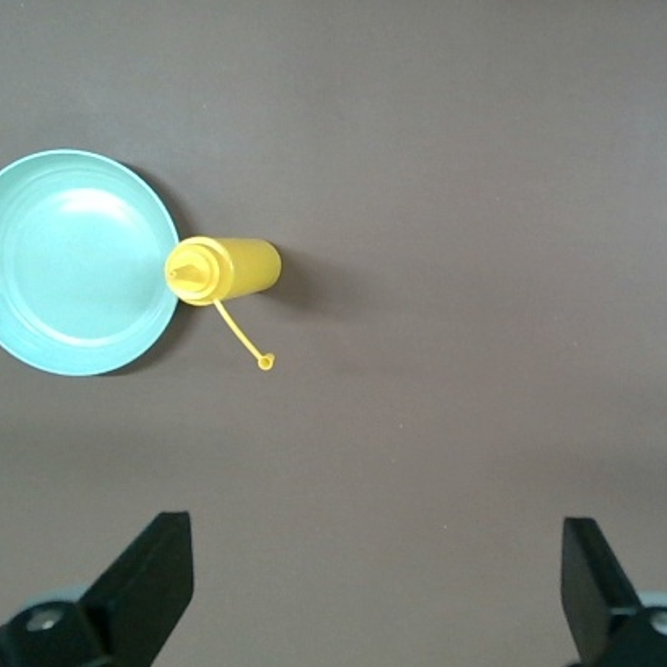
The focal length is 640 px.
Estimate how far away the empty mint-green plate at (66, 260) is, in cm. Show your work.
Physical span ~ 19.8 cm
Edges: (65, 375), (71, 151)
Apparent span = sqrt((71 - 65)**2 + (375 - 151)**2) = 224 px
Distance from the camera = focal length * physical span / apparent span = 640 * 19.8 / 224 = 56.6 cm
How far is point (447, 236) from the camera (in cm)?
56.5
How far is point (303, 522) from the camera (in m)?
0.597
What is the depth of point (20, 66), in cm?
55.9
